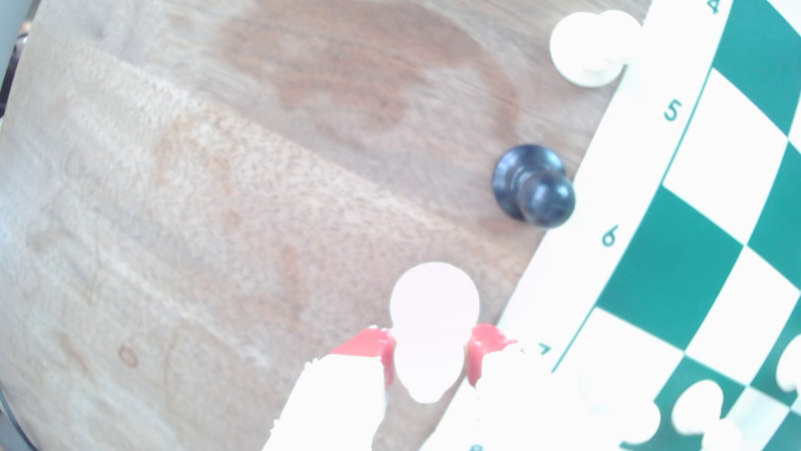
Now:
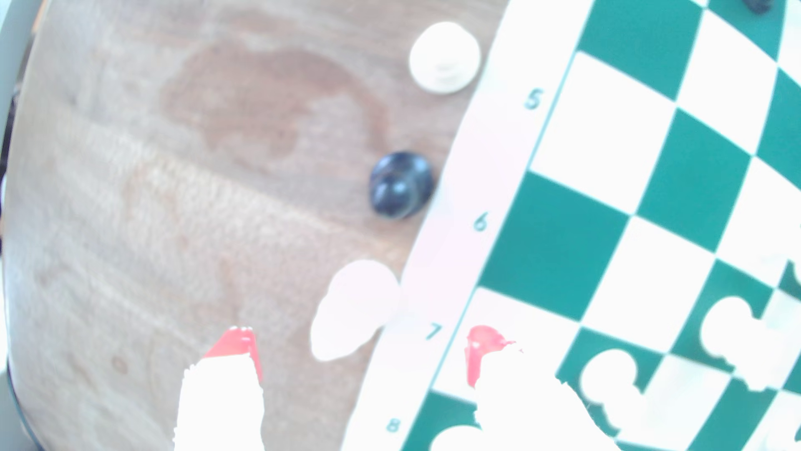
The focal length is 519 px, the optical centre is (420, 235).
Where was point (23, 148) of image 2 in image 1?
[29, 84]
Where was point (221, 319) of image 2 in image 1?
[275, 318]
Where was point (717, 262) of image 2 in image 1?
[798, 299]
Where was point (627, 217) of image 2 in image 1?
[741, 247]
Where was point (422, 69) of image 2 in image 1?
[572, 53]
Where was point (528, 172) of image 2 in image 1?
[661, 187]
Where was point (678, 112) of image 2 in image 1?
[789, 146]
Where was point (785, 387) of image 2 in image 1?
out of view
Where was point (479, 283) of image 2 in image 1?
[598, 304]
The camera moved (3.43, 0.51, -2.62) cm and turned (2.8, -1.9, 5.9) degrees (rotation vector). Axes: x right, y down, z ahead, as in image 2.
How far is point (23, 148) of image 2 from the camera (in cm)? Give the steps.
Match in image 1: (29, 84)
Lens distortion: too large to triangulate
Estimated depth ≈ 15.3 cm
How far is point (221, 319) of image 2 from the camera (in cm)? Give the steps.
Match in image 1: (275, 318)
Lens distortion: too large to triangulate
Estimated depth ≈ 16.2 cm
